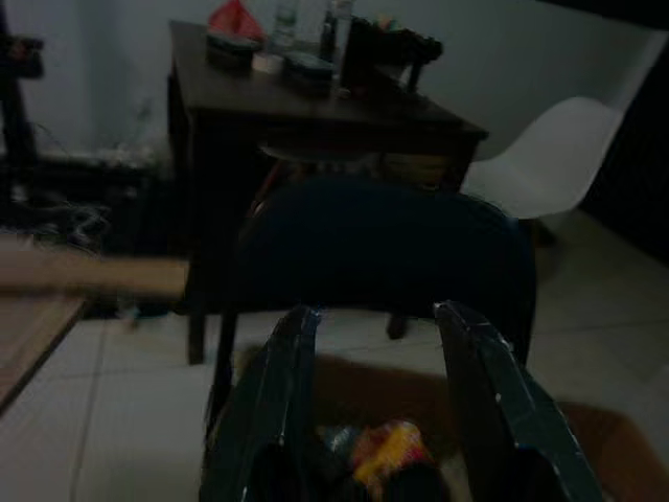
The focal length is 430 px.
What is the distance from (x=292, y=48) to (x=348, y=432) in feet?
4.219

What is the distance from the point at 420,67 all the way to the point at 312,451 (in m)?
1.231

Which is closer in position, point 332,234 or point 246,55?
point 332,234

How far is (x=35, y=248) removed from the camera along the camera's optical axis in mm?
338

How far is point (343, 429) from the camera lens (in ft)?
1.735

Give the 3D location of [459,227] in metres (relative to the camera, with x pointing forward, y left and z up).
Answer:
(0.561, -0.155, 0.032)

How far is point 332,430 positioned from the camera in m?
0.529

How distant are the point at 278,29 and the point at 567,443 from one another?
5.112 ft

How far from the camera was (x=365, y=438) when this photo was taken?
517 millimetres

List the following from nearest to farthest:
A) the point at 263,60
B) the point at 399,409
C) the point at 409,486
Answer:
1. the point at 409,486
2. the point at 399,409
3. the point at 263,60

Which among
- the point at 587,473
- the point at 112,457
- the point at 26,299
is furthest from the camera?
the point at 112,457

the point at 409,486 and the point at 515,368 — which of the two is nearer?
the point at 515,368

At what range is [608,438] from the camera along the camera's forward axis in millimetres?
524

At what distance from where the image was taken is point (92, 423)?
3.039 feet

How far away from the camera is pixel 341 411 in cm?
51.6

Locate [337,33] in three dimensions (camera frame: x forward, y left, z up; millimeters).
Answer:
(1069, 9, 545)

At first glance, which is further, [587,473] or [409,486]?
[409,486]

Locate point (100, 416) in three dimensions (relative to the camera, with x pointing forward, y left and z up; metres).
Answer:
(0.942, 0.531, -0.365)

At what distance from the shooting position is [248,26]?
135.0 centimetres

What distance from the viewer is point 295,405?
0.076 meters

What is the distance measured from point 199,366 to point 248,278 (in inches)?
26.49

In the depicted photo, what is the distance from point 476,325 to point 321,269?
1.477ft

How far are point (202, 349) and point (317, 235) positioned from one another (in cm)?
68.7
